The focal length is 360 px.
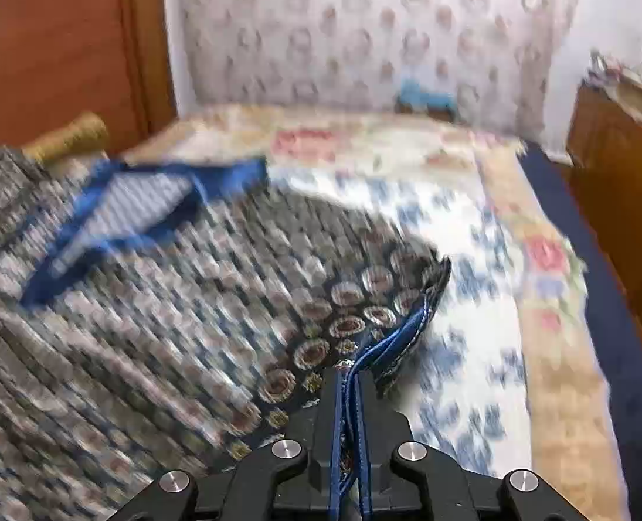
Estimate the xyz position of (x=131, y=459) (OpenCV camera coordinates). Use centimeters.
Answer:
(-9.0, 8.9, 13.1)

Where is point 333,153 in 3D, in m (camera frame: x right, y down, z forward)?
(0.035, -0.331, 1.081)

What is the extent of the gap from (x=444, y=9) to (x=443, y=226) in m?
1.86

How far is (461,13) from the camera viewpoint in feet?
4.81

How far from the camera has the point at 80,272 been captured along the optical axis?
0.24 meters

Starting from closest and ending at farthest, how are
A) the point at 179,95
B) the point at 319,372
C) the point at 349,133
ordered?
the point at 319,372
the point at 349,133
the point at 179,95

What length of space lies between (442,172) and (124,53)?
3.980 ft

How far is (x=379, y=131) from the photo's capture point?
123.1 cm

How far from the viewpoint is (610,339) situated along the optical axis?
477 millimetres

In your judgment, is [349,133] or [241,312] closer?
[241,312]

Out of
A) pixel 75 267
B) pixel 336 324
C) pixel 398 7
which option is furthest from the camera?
pixel 398 7

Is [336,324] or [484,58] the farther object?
[484,58]

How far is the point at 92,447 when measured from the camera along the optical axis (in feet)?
0.43

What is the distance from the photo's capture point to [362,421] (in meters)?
0.08

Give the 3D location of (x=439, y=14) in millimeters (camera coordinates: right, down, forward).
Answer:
(592, -1312, 1511)

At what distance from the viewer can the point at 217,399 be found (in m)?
0.16

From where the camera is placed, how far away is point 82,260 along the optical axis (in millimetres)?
246

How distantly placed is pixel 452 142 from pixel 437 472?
125.4 cm

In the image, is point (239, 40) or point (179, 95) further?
point (179, 95)

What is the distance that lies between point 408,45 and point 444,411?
1991mm

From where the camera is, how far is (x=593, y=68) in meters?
1.34

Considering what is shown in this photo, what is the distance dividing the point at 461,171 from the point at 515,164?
23.7 cm

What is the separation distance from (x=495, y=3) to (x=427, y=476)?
6.831 feet
